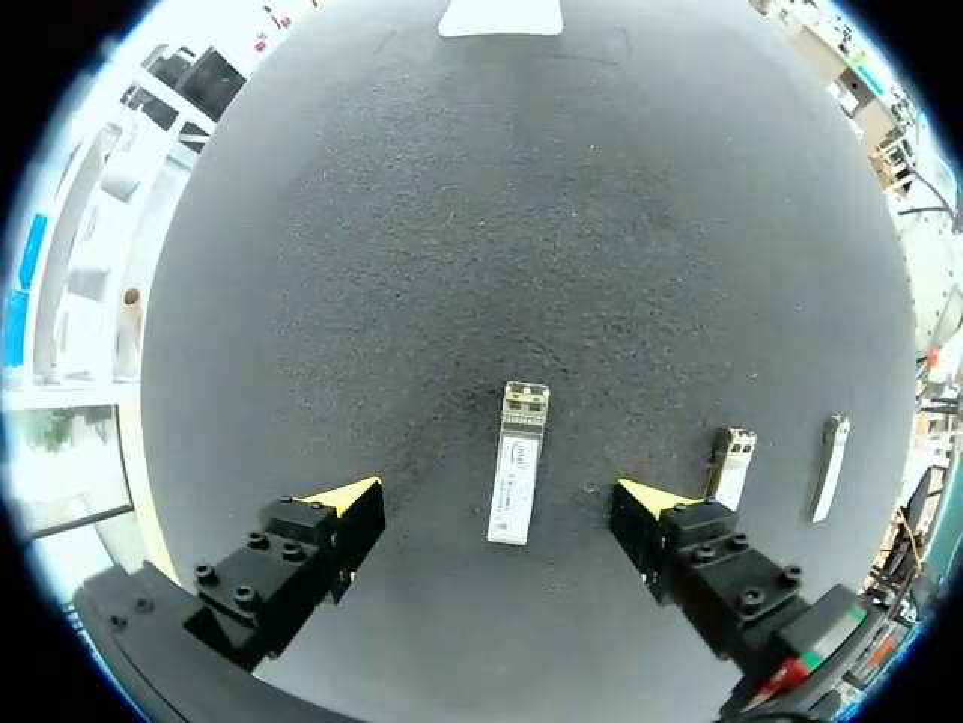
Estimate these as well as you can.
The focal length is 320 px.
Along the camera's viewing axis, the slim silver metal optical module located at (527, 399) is 0.10 metres out.
